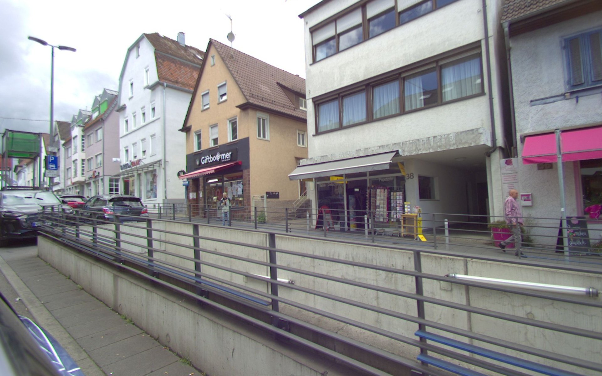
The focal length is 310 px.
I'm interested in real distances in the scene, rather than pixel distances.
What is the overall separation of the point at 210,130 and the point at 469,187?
1621cm

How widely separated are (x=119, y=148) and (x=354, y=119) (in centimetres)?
3227

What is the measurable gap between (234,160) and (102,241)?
36.6ft

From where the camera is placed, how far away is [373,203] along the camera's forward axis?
1251cm

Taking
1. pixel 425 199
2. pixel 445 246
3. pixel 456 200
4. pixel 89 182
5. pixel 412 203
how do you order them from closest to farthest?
1. pixel 445 246
2. pixel 412 203
3. pixel 425 199
4. pixel 456 200
5. pixel 89 182

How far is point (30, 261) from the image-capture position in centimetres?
694

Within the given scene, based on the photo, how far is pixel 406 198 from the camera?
12144 mm

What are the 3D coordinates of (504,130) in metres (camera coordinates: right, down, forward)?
(6.87, -1.80, 10.30)

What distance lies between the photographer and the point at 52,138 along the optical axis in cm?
6002

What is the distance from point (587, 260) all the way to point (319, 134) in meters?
10.2

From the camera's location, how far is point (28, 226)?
8574mm

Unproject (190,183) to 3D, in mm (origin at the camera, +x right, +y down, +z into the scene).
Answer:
(-7660, -220, 22557)

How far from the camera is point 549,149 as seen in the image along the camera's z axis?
316 inches

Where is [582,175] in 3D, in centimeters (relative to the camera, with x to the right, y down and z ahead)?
(784, -29, 857)

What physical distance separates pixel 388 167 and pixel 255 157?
31.9ft

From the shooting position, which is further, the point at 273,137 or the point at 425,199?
the point at 273,137

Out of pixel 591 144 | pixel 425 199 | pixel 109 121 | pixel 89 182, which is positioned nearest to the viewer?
pixel 591 144

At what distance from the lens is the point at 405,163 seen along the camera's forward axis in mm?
12912

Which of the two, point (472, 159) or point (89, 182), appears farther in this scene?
point (89, 182)

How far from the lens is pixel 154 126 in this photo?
87.0 feet

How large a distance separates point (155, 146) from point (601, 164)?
28.2 meters

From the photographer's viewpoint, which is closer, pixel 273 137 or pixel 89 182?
pixel 273 137

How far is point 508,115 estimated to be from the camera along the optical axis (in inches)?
449
